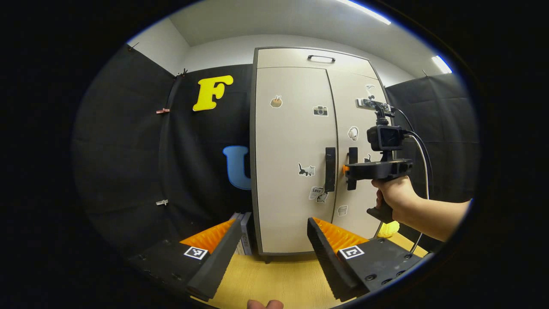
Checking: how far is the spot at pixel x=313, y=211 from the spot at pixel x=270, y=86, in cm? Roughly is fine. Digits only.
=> 50
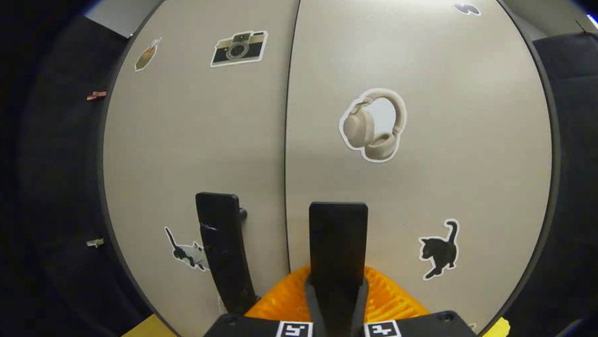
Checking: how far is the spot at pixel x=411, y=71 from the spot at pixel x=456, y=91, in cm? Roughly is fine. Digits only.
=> 5
